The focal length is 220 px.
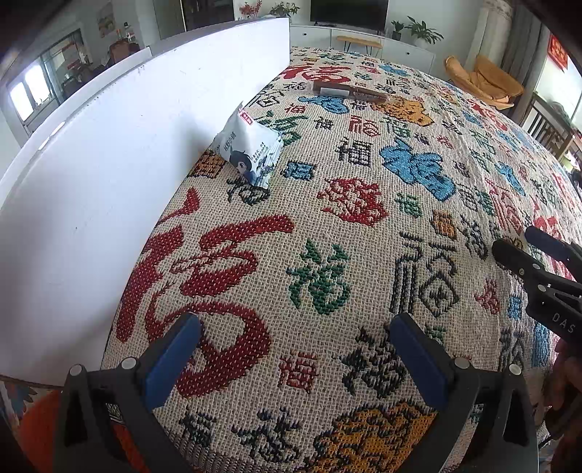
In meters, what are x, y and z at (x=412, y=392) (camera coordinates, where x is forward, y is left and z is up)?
(0.090, -0.063, -0.076)

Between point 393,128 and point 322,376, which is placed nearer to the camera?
point 322,376

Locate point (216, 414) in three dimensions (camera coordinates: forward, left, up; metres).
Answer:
(0.086, 0.039, -0.084)

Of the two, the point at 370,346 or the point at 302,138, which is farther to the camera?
the point at 302,138

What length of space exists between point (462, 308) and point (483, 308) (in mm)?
22

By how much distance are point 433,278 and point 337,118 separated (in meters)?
0.180

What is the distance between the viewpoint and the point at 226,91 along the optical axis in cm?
16.6

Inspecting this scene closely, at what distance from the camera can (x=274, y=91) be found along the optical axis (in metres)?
0.235

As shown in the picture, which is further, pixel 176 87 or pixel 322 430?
pixel 176 87

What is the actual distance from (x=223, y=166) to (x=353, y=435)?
7.89 inches

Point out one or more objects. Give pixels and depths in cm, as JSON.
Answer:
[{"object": "long brown snack bar", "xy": [349, 91], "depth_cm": 21.3}, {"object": "white snack packet", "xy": [251, 149], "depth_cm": 13.7}, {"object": "tall white box", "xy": [127, 146], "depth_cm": 8.9}, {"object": "woven cloth", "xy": [364, 255], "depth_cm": 12.8}]

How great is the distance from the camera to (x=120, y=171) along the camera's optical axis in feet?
0.297

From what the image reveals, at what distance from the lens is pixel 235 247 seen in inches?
5.14

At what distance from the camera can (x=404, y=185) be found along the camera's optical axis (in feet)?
0.508

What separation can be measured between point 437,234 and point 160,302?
0.186 m

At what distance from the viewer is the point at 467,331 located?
102mm

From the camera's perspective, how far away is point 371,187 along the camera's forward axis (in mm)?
153

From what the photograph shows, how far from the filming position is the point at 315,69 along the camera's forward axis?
28.4cm
